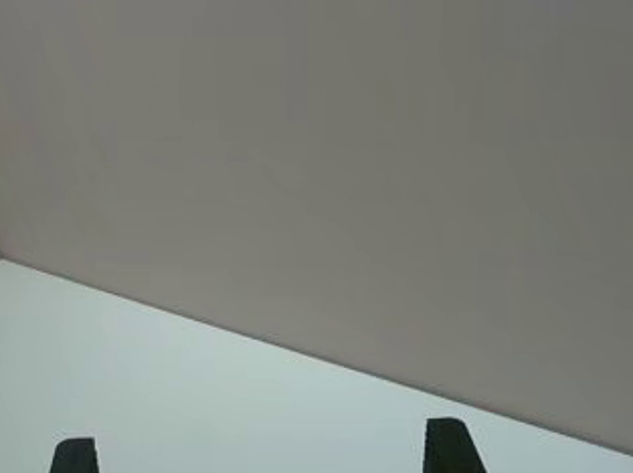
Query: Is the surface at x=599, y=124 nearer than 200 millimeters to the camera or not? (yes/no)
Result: No.
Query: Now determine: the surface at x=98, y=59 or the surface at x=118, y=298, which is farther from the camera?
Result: The surface at x=118, y=298.
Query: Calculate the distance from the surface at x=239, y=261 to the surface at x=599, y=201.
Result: 276 millimeters.
